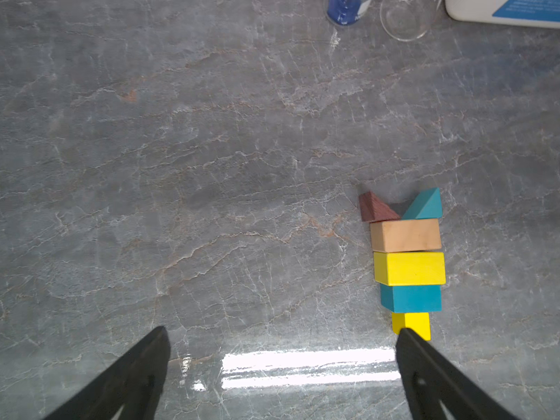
### How wide should I open the fingers to get around the yellow bar located at 409,268?
3.0 centimeters.

### Could you estimate how far the tan bar located at 406,235 is from the camera?
23.0 centimeters.

